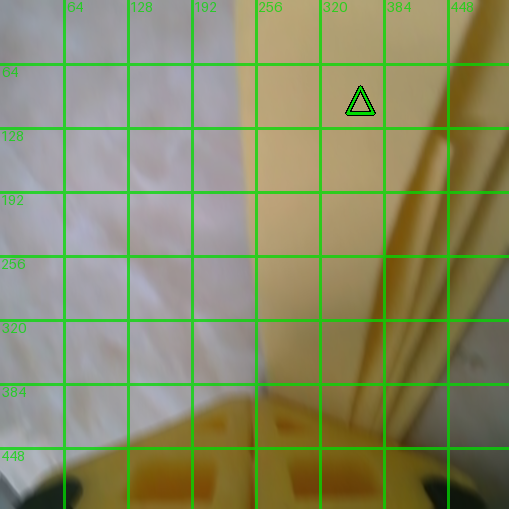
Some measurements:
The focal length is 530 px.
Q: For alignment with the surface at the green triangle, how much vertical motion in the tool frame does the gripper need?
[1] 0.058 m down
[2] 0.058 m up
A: 2
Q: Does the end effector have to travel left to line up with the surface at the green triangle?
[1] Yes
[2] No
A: 2
